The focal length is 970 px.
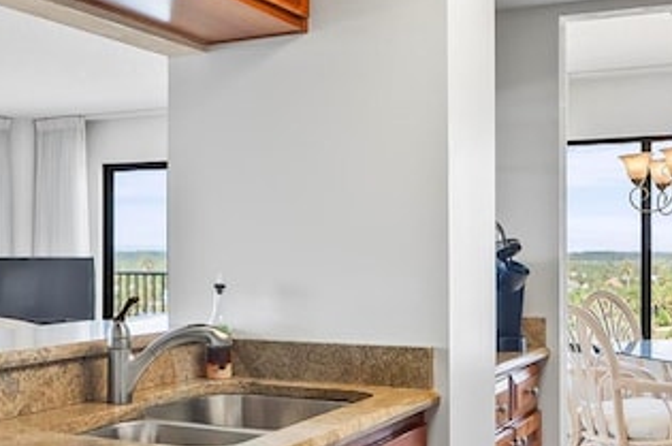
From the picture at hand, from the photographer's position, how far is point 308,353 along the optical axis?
2666mm

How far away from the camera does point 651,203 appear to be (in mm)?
6683

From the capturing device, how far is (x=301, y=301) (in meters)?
2.68

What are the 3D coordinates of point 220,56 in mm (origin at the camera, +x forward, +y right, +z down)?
(2799, -332, -475)

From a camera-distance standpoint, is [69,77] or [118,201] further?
[118,201]

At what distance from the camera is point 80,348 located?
2230mm

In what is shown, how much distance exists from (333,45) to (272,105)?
0.24 meters

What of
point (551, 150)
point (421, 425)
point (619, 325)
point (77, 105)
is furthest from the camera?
point (77, 105)

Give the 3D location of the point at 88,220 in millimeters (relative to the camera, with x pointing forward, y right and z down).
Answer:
(8265, -2139, -18)

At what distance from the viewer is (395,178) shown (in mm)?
2560

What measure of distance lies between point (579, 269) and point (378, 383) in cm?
468

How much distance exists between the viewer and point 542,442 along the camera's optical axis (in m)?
3.60

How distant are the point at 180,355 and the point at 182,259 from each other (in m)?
0.34

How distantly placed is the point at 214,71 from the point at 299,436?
1286 millimetres

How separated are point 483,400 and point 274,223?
78 centimetres

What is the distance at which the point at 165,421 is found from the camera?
229 cm

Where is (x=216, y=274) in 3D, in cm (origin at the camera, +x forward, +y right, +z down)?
(279, -35, 15)

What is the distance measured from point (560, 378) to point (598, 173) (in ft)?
11.8

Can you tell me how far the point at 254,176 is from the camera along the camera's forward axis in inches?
108

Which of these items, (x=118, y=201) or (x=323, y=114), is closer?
(x=323, y=114)

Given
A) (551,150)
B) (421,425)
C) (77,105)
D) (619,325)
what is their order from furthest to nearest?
(77,105) → (619,325) → (551,150) → (421,425)

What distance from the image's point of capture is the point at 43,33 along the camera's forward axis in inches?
199

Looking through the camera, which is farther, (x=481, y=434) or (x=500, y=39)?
(x=500, y=39)
